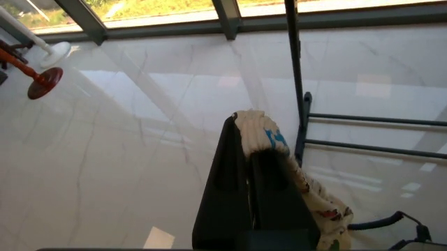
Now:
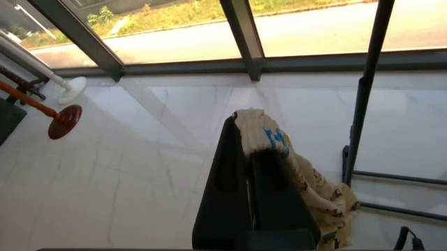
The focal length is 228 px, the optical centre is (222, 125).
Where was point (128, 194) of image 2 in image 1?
[103, 148]
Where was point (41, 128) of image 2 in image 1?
[21, 89]
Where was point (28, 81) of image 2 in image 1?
[9, 44]
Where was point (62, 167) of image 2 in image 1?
[38, 126]
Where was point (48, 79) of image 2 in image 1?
[32, 44]
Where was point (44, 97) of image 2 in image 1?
[26, 62]
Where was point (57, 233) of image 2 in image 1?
[25, 188]
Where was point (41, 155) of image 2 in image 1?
[17, 116]
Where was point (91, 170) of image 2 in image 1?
[68, 127]
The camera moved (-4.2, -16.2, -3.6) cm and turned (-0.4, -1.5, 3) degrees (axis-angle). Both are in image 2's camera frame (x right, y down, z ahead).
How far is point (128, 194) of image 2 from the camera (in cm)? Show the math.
In image 1: (103, 148)
Lens distortion: small
With the camera's turn undone = (103, 148) rotated by (0.4, 1.5, -3) degrees = (112, 152)
Shift in y = 152 − 194 = -42 px
Pixels from centre = 152 − 125 = 27 px
Depth = (focal length × move down − pixels from centre × move ahead) / shift = (228 × (-16.2) − 27 × (-3.6)) / (-42) = (-3693.6 − (-97.2)) / (-42) = -3596.4 / (-42) = 85.6 cm
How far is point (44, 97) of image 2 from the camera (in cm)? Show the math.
In image 1: (26, 62)
Lens distortion: small
With the camera's turn undone = (26, 62) rotated by (0.4, 1.5, -3) degrees = (33, 72)
Shift in y = 72 − 97 = -25 px
Pixels from centre = 72 − 125 = -53 px
Depth = (focal length × move down − pixels from centre × move ahead) / shift = (228 × (-16.2) − (-53) × (-3.6)) / (-25) = (-3693.6 − 190.8) / (-25) = -3884.4 / (-25) = 155.4 cm
